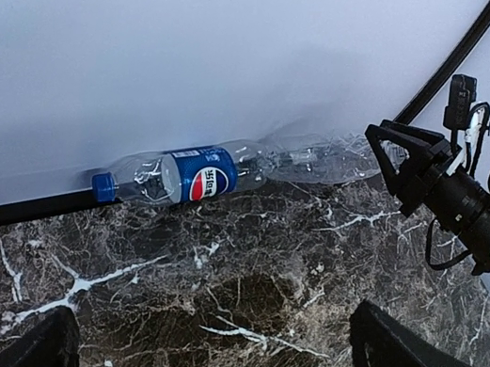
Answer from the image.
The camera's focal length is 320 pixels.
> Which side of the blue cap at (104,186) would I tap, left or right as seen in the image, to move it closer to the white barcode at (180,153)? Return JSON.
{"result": "left"}
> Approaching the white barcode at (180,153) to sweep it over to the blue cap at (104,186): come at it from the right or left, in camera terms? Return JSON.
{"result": "right"}
